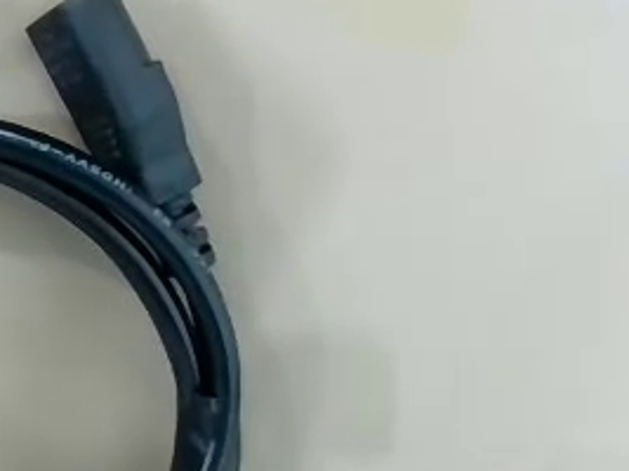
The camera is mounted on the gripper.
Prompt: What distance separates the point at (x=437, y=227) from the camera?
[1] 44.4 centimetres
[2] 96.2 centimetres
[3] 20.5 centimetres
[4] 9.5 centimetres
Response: [3]

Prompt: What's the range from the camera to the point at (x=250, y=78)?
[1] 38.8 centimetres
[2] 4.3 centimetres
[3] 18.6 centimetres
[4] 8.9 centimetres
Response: [3]

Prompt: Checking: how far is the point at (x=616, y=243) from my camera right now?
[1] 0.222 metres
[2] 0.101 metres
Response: [1]

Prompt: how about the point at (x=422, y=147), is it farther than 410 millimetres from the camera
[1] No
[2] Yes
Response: [1]

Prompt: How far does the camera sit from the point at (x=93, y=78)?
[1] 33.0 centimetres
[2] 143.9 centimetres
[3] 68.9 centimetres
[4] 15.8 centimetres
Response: [4]

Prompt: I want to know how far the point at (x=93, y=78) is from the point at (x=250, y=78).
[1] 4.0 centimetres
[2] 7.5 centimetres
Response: [1]

